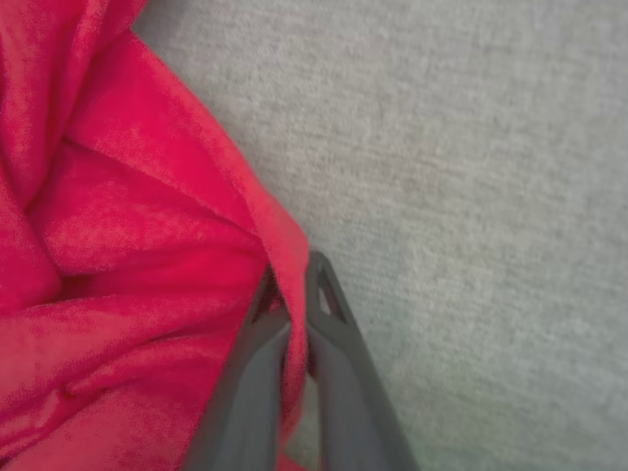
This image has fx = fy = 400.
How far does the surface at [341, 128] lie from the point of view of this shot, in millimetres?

105 mm

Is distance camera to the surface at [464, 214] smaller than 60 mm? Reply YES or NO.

NO

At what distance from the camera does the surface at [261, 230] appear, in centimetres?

8.9 cm

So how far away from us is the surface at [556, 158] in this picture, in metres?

0.100 m

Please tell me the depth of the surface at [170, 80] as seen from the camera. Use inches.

3.9 in

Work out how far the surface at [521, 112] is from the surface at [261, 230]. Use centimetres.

7.1 cm

